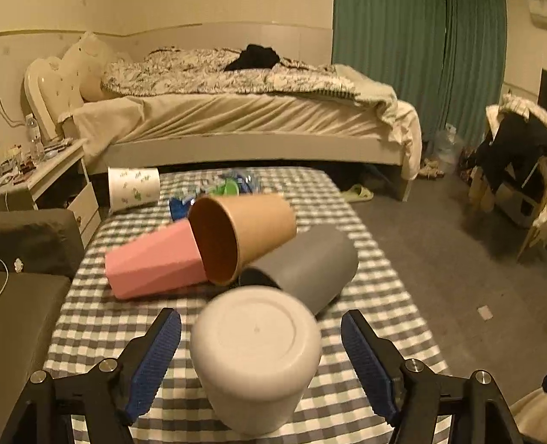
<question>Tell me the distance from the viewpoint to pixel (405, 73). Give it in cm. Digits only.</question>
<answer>252.3</answer>
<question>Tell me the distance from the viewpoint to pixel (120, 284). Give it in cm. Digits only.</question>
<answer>21.6</answer>
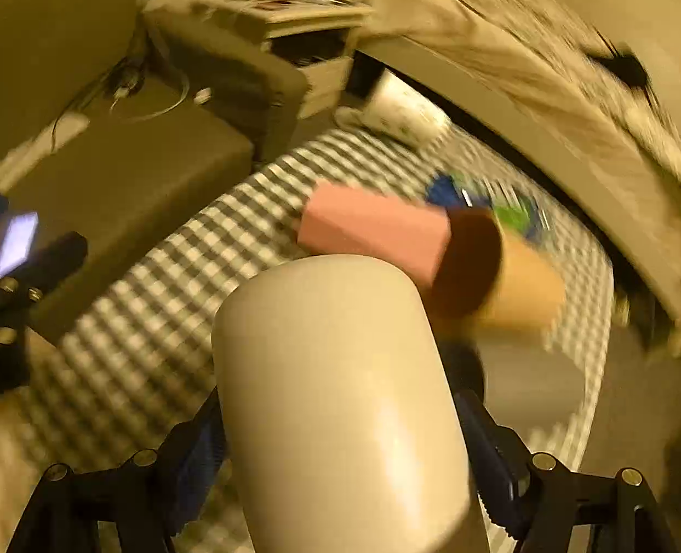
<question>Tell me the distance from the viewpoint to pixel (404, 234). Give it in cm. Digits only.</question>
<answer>21.4</answer>
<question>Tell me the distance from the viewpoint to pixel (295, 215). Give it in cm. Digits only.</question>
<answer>27.4</answer>
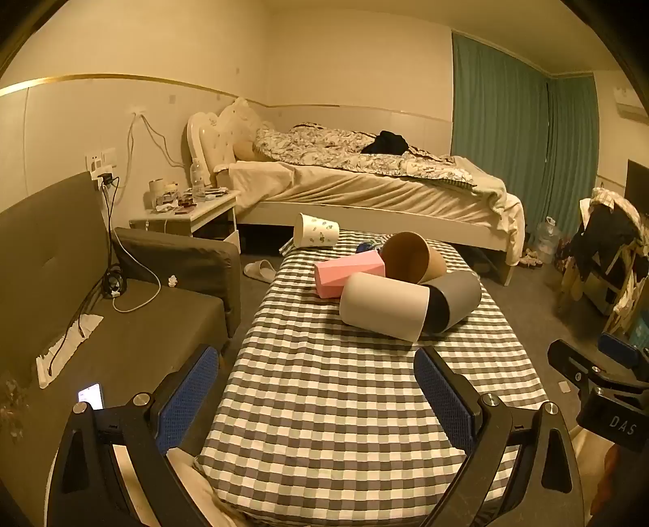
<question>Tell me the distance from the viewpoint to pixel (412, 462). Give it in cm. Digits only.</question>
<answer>16.3</answer>
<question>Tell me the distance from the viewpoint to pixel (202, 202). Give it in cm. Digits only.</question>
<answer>102.3</answer>
